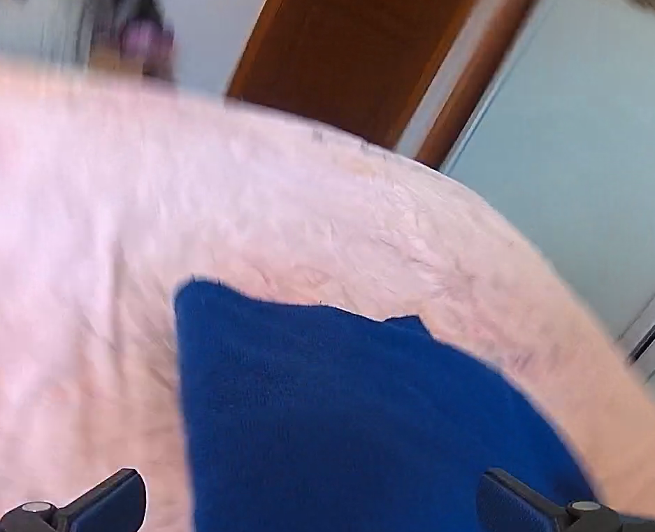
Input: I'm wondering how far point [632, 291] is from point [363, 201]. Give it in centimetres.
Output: 61.3 cm
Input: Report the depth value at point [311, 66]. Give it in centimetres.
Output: 207.5 cm
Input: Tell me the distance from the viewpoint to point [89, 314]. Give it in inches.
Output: 8.0 in
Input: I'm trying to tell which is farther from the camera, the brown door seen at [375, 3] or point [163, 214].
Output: the brown door seen at [375, 3]
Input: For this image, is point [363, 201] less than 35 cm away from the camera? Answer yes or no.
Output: no
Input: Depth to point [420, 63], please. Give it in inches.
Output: 86.7 in
